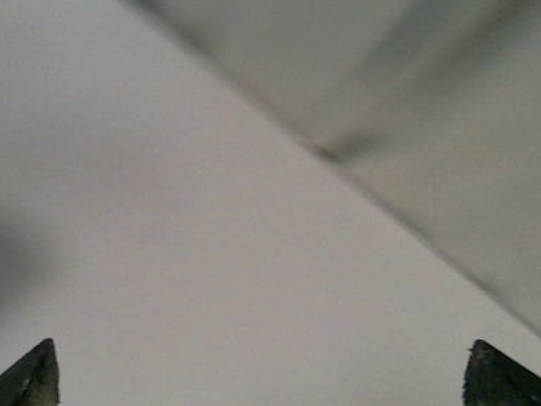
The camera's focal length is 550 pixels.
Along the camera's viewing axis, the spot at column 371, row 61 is 35.3 centimeters out.
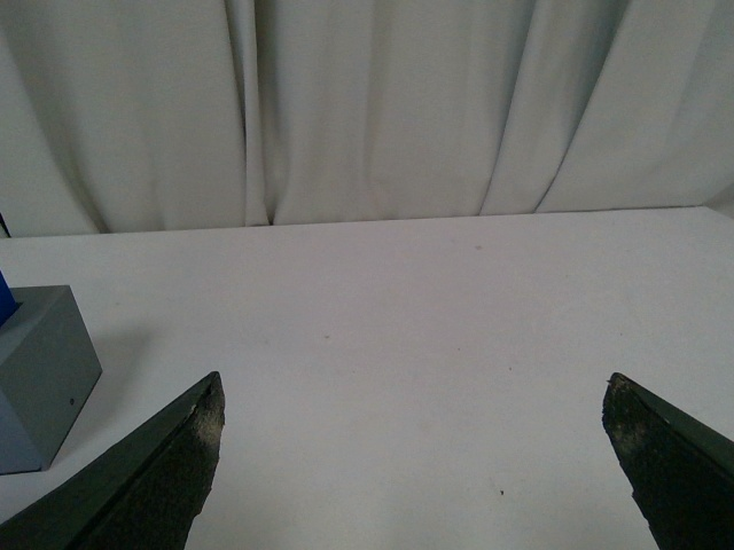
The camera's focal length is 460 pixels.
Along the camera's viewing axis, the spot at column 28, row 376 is 26.7 centimeters out.
